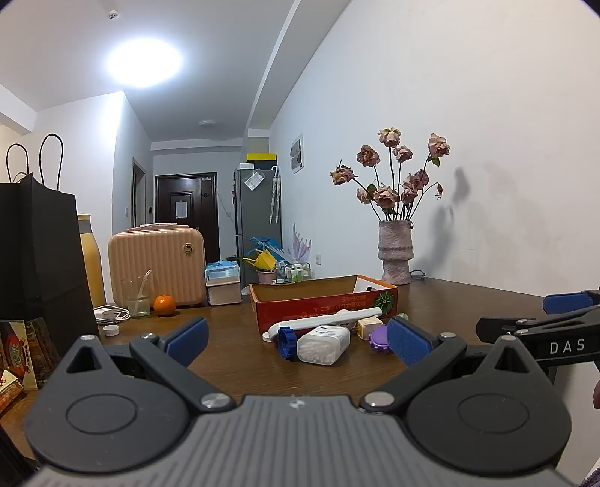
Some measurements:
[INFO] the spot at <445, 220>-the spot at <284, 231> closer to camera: spot at <445, 220>
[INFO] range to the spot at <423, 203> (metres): 1.1
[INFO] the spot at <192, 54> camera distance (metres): 2.1
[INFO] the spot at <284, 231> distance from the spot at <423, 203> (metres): 2.4
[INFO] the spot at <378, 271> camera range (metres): 1.5
